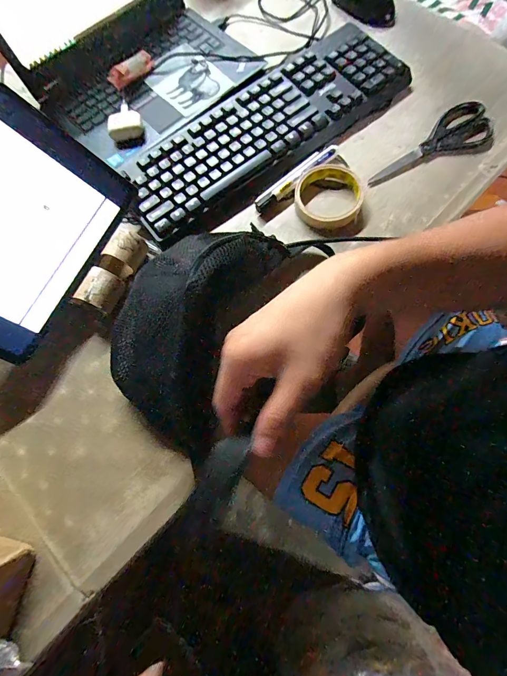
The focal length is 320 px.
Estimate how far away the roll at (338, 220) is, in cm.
40.7
